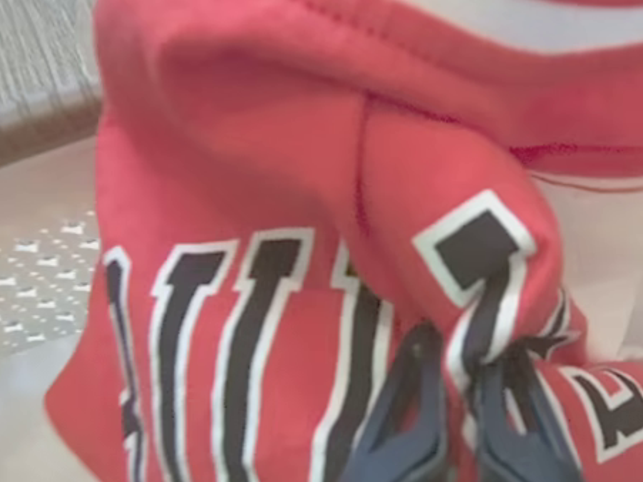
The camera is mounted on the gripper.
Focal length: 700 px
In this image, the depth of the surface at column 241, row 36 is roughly 93 mm.
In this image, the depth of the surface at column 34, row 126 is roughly 167 mm.
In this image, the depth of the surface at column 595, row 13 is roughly 93 mm.
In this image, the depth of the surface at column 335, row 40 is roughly 92 mm.
